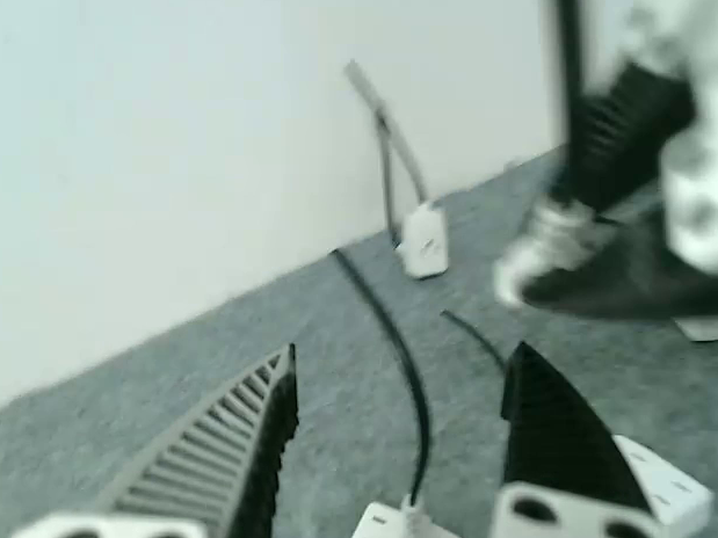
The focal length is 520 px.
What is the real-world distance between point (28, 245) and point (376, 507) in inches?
12.39

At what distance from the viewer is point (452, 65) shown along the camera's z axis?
0.480 meters

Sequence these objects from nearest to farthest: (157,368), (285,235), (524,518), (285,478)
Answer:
(524,518), (285,478), (157,368), (285,235)

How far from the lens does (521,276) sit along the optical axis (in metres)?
0.148

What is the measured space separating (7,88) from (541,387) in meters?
0.381

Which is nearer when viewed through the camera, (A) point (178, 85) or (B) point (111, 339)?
(A) point (178, 85)

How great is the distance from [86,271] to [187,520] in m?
0.392

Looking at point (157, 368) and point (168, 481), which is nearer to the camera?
point (168, 481)

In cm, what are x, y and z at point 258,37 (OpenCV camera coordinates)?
(-7.6, -17.4, 39.4)

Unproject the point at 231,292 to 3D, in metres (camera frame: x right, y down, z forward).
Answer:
(-0.118, 0.022, 0.481)

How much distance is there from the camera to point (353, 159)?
1.566 ft

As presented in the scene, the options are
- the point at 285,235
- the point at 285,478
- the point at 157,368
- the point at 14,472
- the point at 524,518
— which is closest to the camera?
the point at 524,518

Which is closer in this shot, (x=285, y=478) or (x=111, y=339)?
(x=285, y=478)

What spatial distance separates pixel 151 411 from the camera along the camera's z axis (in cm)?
38.6

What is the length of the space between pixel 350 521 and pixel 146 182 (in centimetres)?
28.6

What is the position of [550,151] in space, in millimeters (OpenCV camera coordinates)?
(209, -129, 577)

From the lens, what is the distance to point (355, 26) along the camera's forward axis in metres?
0.423

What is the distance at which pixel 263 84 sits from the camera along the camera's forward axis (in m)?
0.412

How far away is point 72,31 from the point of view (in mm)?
341

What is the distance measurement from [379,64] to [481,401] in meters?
0.290

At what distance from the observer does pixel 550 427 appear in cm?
9.6

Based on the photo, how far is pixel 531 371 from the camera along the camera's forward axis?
0.365ft

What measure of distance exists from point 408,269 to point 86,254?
0.258m
